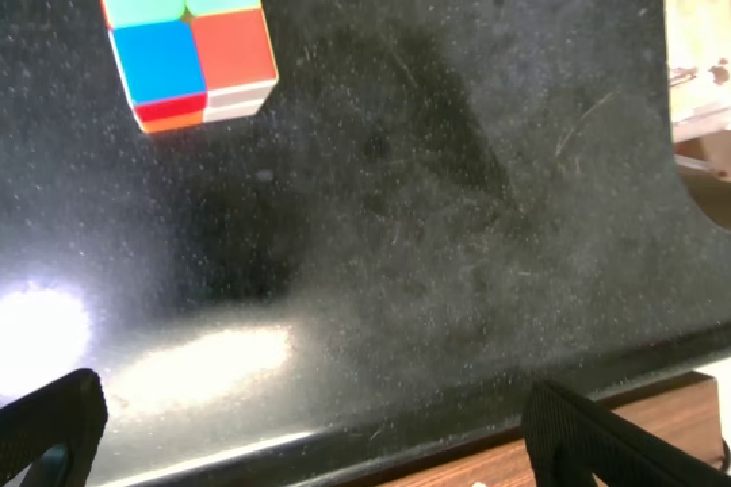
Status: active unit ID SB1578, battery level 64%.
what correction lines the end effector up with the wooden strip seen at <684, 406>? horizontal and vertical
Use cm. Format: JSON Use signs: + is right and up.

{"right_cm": 21.1, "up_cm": -12.7}

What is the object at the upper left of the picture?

It is a puzzle cube with coloured faces.

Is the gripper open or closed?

It is open

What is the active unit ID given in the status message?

The active unit ID is SB1578.

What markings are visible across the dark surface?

Pale specks and scratches

